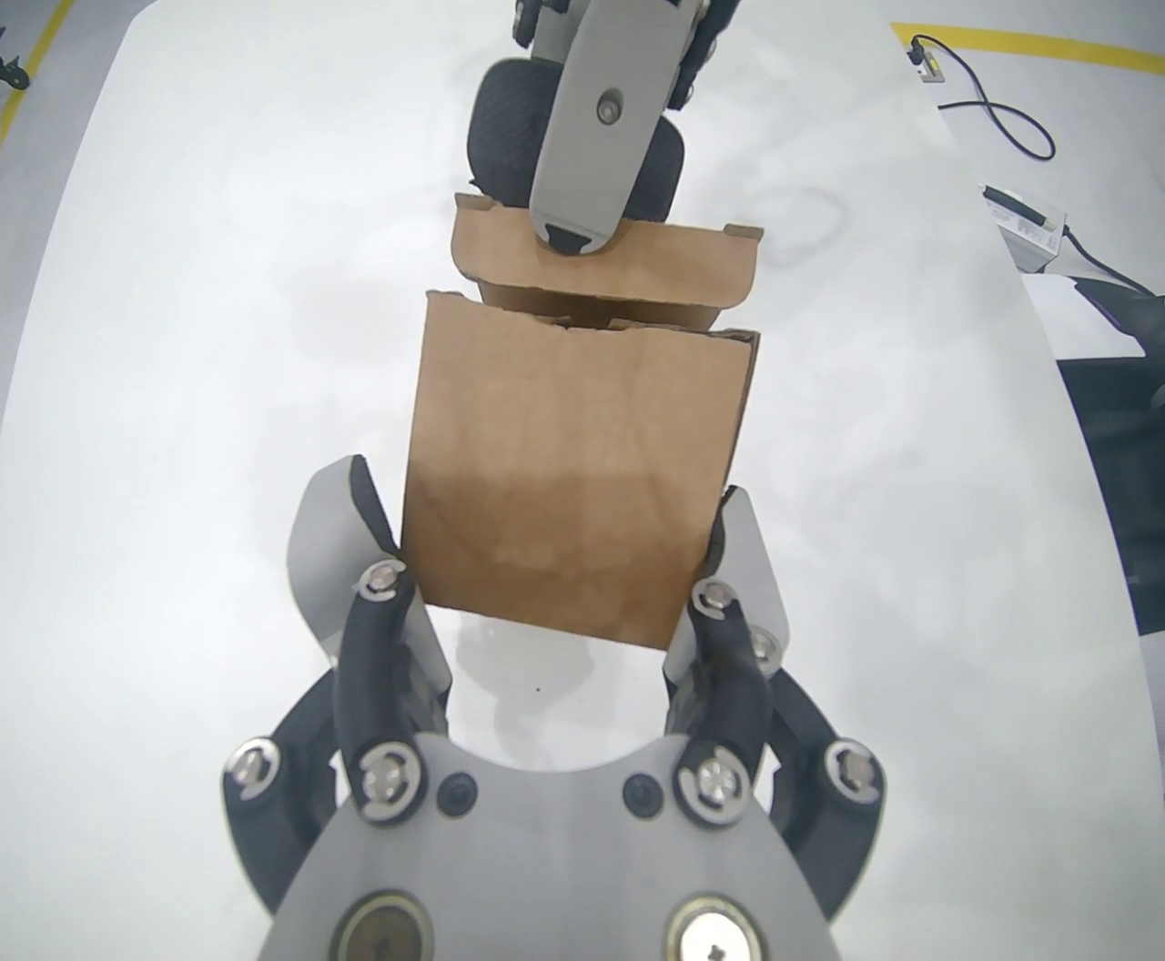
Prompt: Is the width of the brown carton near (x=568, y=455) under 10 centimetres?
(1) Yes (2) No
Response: (1) Yes

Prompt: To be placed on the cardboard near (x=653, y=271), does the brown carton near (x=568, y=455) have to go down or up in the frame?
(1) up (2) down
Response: (1) up

